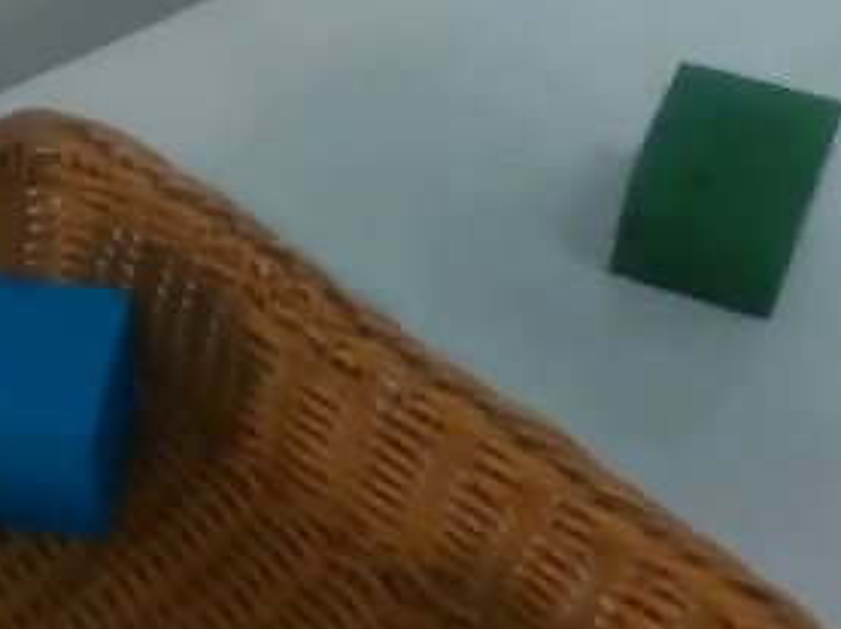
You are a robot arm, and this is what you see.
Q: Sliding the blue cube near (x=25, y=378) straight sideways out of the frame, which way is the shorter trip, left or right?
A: left
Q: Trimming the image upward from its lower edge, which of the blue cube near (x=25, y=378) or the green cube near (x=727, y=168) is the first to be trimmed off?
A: the blue cube
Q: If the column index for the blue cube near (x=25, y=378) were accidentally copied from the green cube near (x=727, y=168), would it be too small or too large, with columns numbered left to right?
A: too large
